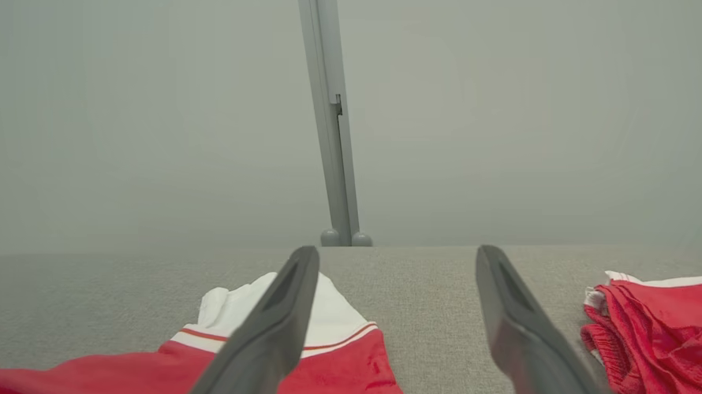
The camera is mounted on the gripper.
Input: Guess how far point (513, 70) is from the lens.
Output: 23.8 inches, roughly.
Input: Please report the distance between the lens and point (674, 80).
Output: 21.9 inches from the camera.
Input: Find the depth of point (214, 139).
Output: 30.6 inches from the camera.
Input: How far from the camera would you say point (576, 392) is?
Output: 2.4 inches.
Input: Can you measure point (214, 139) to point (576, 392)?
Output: Looks like 31.0 inches.
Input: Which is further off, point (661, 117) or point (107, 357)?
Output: Probably point (661, 117).
